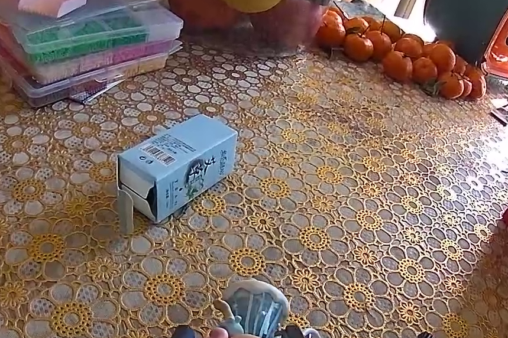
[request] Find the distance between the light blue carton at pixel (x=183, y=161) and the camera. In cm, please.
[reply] The depth is 23.6 cm.
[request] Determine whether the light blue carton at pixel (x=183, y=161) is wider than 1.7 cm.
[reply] yes
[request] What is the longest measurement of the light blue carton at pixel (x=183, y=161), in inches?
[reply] Roughly 3.2 in.
